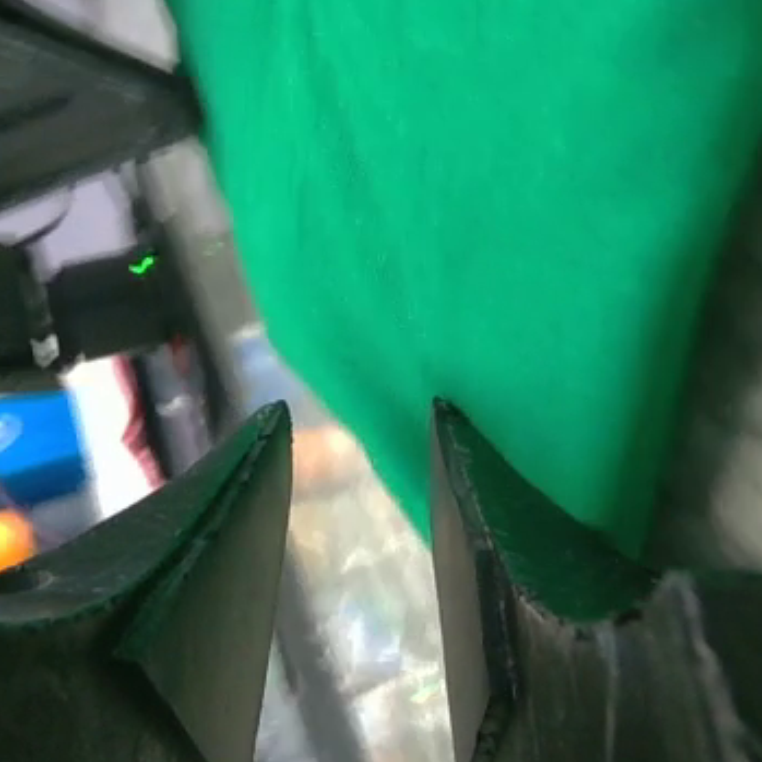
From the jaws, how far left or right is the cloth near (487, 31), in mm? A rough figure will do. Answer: right by 17 millimeters
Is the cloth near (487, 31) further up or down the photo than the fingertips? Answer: up
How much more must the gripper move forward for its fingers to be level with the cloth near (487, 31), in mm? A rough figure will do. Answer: 8 millimeters
